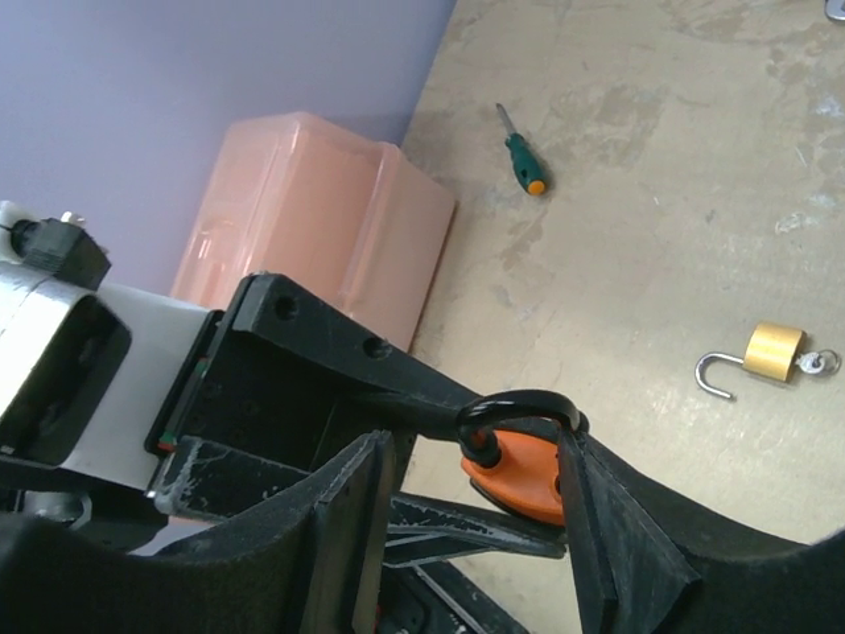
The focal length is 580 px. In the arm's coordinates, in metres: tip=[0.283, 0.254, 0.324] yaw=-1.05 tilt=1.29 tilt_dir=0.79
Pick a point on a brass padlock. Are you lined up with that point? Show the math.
Brass padlock: pixel (771, 359)
Spot straight below the gripper: (815, 497)
Error right in the picture ≈ -0.006 m
Error up in the picture ≈ 0.089 m
Picture right, in the arm's axes = (cos(yaw), sin(yaw)) = (cos(-1.05), sin(-1.05)) = (0.498, -0.867)
Picture up, in the arm's axes = (-sin(yaw), cos(yaw)) = (0.867, 0.498)
Move = error right × picture right + error up × picture up = -0.006 × (0.498, -0.867) + 0.089 × (0.867, 0.498) = (0.074, 0.050) m
Target = tip + move = (0.283, 0.254) + (0.074, 0.050) = (0.357, 0.304) m
Length of the move = √(0.074² + 0.050²) = 0.089 m
Lined up (within 0.02 m)? 0.089 ≥ 0.02, so no
